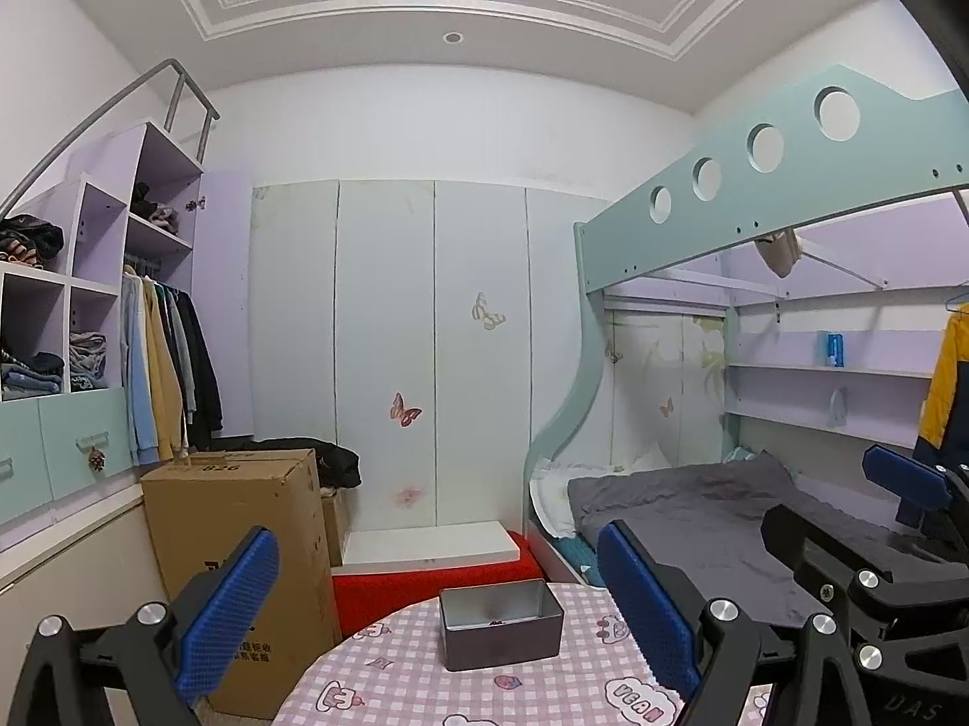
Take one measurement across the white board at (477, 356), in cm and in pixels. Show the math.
Actual size ≈ 38.0 cm
Opposite edges: (436, 356), (529, 356)
Size in pixels = 529 − 436 = 93 px
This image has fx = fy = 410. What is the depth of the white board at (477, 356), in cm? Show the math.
Distance from the camera = focal length × actual size ÷ size in pixels = 410 × 38.0 ÷ 93 = 167.5 cm
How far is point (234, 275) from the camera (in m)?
1.431
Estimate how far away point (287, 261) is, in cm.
151.0
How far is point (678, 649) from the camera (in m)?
0.057
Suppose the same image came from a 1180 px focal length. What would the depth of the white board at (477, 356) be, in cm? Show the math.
Distance from the camera = focal length × actual size ÷ size in pixels = 1180 × 38.0 ÷ 93 = 482.2 cm
